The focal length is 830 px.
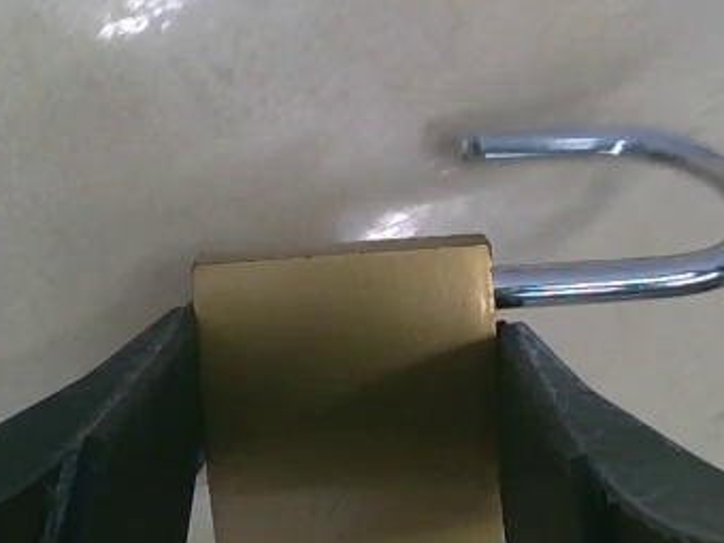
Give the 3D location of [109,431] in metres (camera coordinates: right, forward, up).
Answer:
(-0.028, 0.095, -0.018)

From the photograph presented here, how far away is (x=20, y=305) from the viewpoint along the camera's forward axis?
168 mm

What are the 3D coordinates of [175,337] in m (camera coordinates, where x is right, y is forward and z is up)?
(-0.028, 0.128, -0.010)

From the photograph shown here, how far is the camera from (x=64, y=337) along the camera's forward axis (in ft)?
0.564

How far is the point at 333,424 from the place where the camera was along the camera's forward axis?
14.2 centimetres

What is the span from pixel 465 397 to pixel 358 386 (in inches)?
0.71

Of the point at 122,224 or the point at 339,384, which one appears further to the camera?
the point at 122,224

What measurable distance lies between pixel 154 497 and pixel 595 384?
0.139 metres

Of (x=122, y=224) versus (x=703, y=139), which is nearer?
(x=122, y=224)

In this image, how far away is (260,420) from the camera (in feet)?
0.464

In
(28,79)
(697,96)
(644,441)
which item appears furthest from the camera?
(697,96)

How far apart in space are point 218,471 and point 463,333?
0.154ft

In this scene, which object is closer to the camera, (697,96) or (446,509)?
(446,509)

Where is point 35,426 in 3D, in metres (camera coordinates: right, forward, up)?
(-0.036, 0.095, -0.017)

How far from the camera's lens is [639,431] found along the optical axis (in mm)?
93

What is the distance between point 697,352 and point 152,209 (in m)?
0.152

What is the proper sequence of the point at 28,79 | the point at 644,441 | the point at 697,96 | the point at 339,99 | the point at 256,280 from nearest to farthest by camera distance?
1. the point at 644,441
2. the point at 256,280
3. the point at 28,79
4. the point at 339,99
5. the point at 697,96

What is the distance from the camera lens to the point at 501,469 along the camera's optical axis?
0.136 meters

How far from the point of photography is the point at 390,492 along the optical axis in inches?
5.70

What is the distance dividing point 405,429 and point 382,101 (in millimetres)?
77

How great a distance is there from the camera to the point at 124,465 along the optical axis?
0.100 metres

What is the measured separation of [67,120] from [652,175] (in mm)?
143

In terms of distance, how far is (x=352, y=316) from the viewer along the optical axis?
139 millimetres
